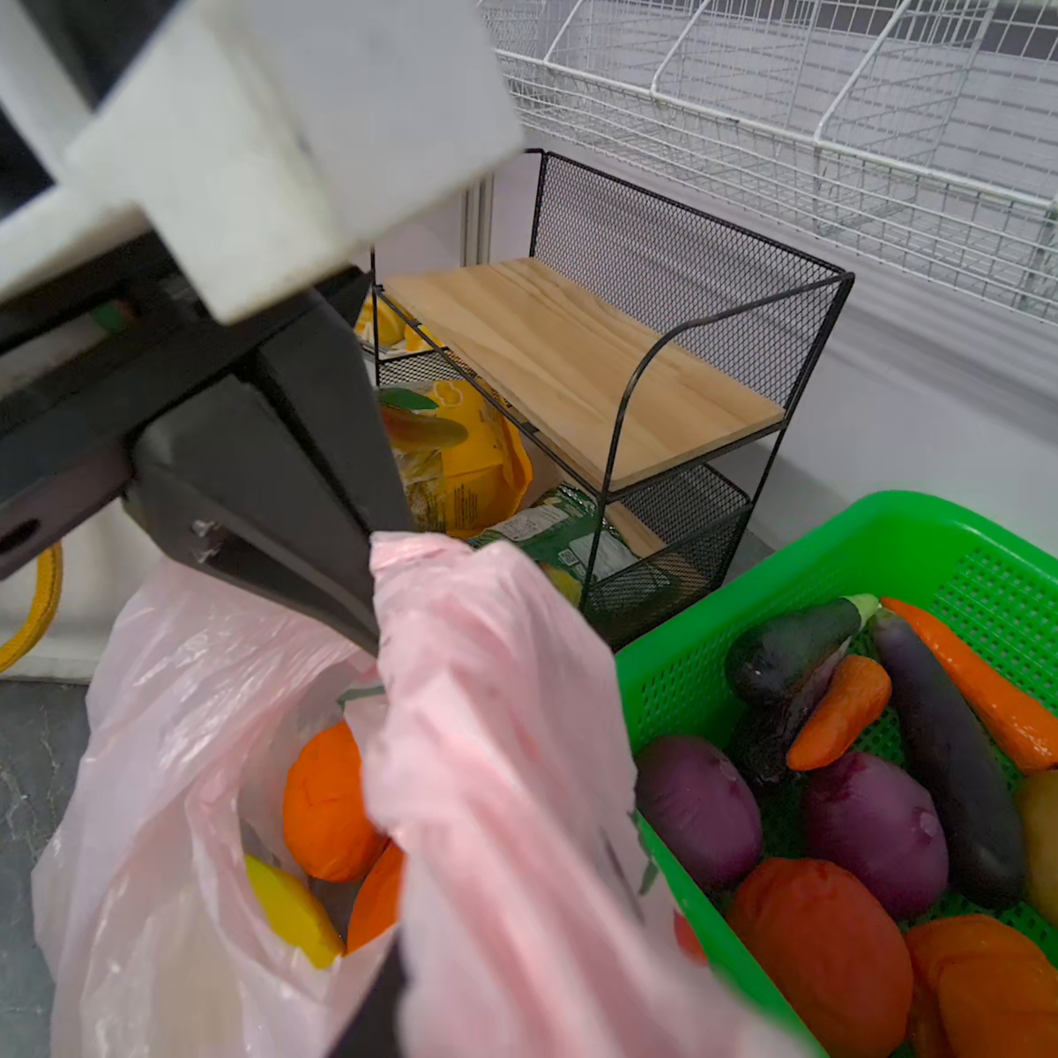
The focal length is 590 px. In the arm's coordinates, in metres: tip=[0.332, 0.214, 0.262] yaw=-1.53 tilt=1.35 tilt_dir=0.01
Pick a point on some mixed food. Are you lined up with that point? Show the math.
Mixed food: at (912, 831)
Spot straight below the gripper: below the image
Gap right in the image ≈ 0.218 m
Gap up in the image ≈ 0.089 m
Image right, in the arm's axes = (cos(yaw), sin(yaw)) = (cos(-1.53), sin(-1.53)) = (0.041, -0.999)
Image up, in the arm's axes = (-sin(yaw), cos(yaw)) = (0.999, 0.041)
Move = gap right × image right + gap up × image up = 0.218 × (0.041, -0.999) + 0.089 × (0.999, 0.041) = (0.098, -0.214) m
New position = tip + move = (0.332, 0.214) + (0.098, -0.214) = (0.430, 0.000) m
Length of the move = √(0.098² + (-0.214)²) = 0.235 m
Lined up (within 0.02 m)? 0.235 ≥ 0.02, so no
